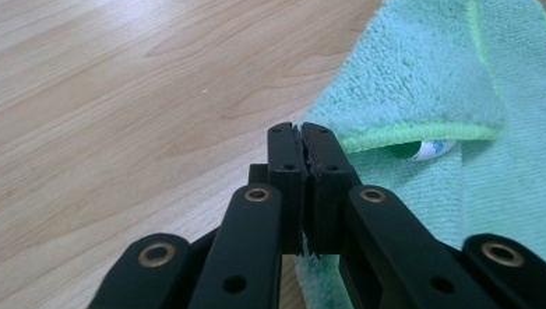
Which is further off, the spot at pixel [344, 39] or the spot at pixel [289, 234]? Answer in a sentence.

Of the spot at pixel [344, 39] and the spot at pixel [289, 234], the one sitting further away is the spot at pixel [344, 39].

Quick one: depth of the spot at pixel [508, 153]? Answer in a sentence.

The image puts the spot at pixel [508, 153] at a depth of 13.5 cm.

Depth reading at the spot at pixel [527, 65]? Answer in a sentence.

The spot at pixel [527, 65] lies at roughly 16.4 cm from the camera.

